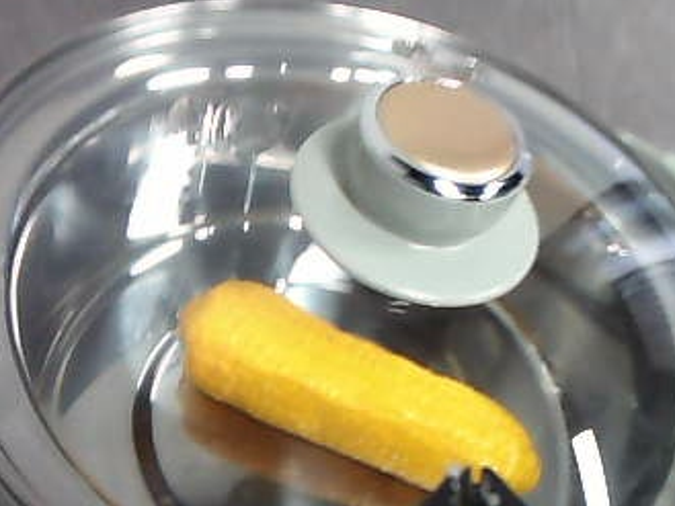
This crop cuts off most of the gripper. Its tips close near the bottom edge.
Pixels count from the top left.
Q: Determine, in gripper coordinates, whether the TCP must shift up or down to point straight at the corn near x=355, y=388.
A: down
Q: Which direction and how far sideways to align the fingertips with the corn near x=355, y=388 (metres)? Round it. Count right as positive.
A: -0.04
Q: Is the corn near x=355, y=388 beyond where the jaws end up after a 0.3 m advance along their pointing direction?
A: No.
